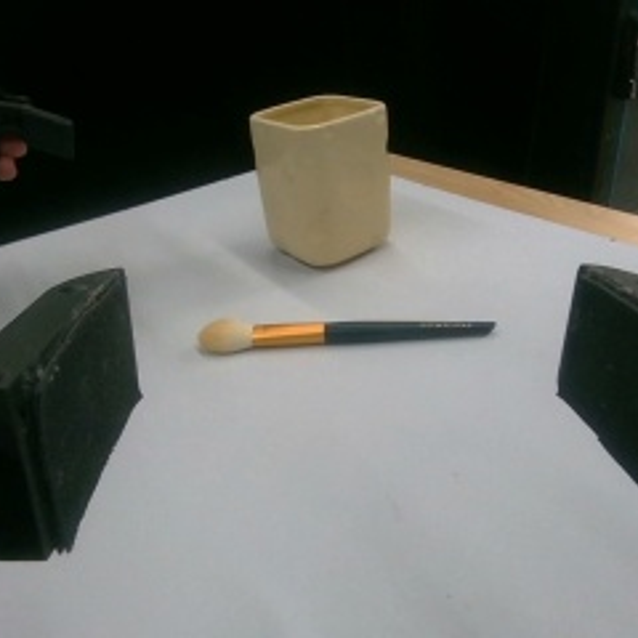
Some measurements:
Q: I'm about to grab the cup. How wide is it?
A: 99 millimeters
